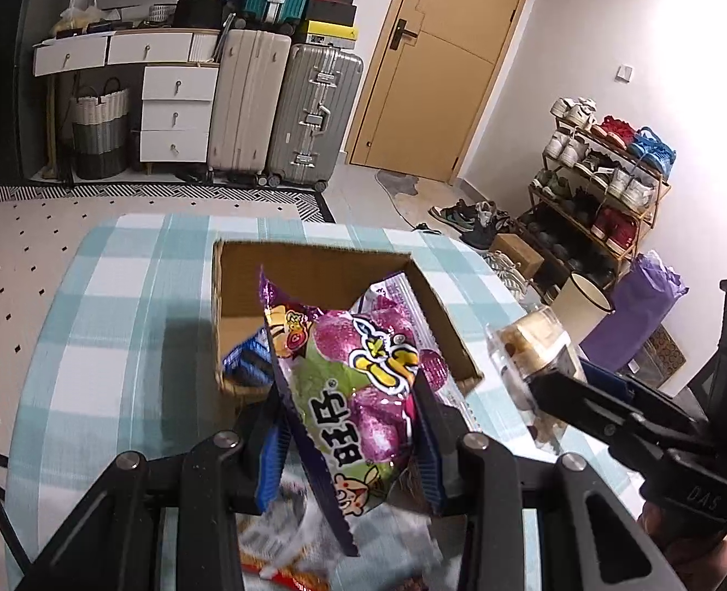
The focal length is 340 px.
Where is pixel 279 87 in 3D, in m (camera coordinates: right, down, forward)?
(-0.396, -1.000, 1.360)

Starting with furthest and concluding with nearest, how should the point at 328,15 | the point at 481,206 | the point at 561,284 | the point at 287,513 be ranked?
the point at 481,206 > the point at 561,284 > the point at 328,15 > the point at 287,513

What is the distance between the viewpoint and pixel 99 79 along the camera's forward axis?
123.6 cm

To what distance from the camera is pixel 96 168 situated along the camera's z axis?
52.22 inches

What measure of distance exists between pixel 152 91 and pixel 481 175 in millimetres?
2674

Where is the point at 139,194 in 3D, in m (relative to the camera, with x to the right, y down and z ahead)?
(-1.102, -0.496, 1.337)

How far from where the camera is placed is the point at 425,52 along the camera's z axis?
2.041 metres

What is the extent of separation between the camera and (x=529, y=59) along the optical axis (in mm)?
2129

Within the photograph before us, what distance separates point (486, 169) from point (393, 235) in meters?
2.512

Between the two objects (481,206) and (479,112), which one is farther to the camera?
(479,112)

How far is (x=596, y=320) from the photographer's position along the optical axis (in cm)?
137.1

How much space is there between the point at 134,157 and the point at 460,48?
2494 mm

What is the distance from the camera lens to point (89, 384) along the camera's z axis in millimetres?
273

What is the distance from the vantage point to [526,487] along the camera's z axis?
63 mm

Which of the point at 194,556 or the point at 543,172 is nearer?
the point at 194,556

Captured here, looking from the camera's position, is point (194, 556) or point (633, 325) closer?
point (194, 556)

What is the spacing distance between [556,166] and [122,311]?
2370 mm

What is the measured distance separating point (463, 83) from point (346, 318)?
9.775ft

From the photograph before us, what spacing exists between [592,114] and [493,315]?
176.9 centimetres

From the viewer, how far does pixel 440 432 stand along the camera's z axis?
0.084 meters

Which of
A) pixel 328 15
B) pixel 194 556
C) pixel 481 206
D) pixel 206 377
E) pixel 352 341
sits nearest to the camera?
pixel 194 556

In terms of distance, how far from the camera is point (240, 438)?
7.5 cm

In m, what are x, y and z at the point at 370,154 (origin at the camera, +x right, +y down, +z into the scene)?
(0.060, -1.122, 2.516)
